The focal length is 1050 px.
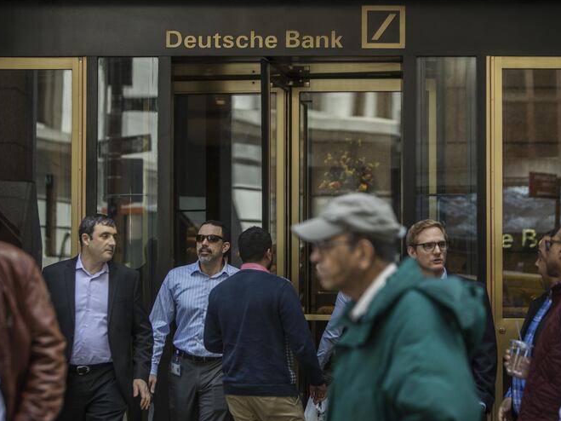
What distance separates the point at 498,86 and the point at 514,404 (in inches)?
120

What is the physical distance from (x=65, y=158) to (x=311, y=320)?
2.72 meters

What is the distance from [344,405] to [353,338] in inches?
8.8

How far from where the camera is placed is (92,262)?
708cm

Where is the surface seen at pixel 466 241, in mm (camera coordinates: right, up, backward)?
(1452, -243, -8266)

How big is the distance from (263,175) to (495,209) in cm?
185

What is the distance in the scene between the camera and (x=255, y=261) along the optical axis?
23.3ft

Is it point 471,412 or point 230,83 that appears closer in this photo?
point 471,412

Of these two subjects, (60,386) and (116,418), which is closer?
(60,386)

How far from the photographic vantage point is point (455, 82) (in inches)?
329

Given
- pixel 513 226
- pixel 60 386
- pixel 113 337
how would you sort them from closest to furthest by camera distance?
pixel 60 386 → pixel 113 337 → pixel 513 226

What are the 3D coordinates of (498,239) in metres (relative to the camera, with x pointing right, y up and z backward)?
(1.69, -0.23, -8.22)

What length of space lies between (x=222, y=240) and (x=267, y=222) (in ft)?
2.41

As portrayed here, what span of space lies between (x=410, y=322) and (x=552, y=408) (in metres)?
2.68

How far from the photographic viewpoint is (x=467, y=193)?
8.29m

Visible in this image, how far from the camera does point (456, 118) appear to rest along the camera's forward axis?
27.4ft

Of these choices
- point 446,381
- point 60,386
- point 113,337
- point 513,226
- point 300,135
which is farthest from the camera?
point 300,135

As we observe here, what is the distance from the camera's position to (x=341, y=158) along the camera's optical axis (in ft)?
32.5

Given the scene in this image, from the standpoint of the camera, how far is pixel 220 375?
7536mm

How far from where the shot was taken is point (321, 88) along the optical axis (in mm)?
9677

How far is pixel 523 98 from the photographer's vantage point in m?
8.28

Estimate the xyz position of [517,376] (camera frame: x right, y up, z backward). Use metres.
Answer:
(1.21, -0.85, -5.42)

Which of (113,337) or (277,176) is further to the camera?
(277,176)
